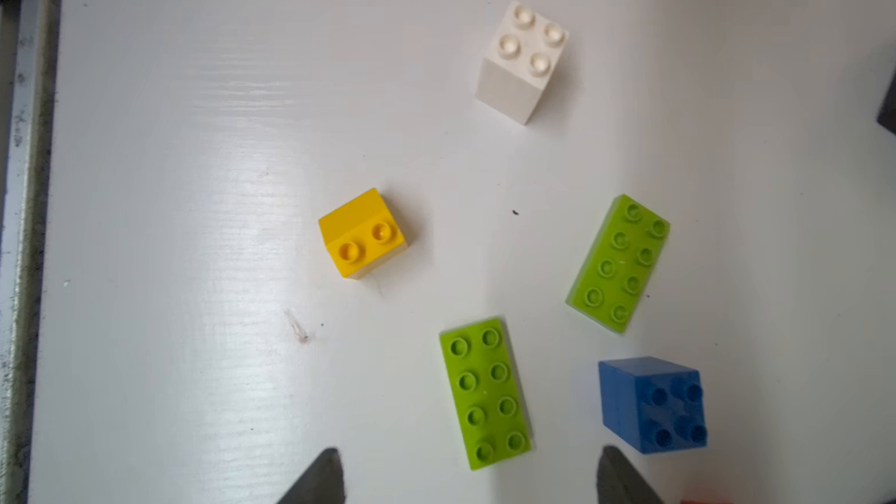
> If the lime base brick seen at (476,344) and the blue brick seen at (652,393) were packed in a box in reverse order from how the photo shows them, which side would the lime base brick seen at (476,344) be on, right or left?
Right
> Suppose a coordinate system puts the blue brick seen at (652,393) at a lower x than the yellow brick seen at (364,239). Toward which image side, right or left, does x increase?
Left
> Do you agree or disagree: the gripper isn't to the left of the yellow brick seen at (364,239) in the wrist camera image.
Agree
